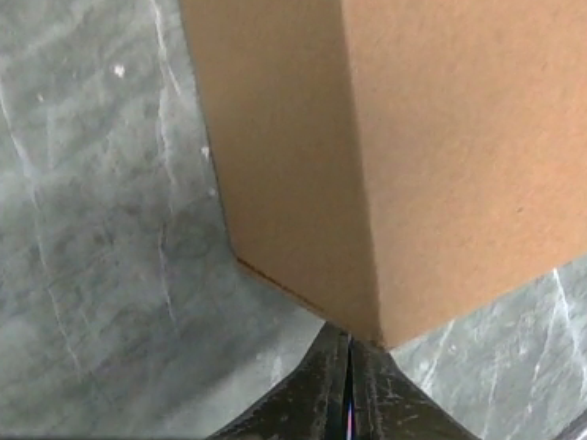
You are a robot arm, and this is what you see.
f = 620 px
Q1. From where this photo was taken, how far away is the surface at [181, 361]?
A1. 0.151 m

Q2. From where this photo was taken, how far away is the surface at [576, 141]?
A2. 0.113 m

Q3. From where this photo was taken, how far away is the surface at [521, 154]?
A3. 0.107 m

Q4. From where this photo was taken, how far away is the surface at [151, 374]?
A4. 0.148 m

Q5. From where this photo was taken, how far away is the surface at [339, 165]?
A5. 0.096 m

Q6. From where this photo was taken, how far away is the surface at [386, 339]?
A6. 0.100 m

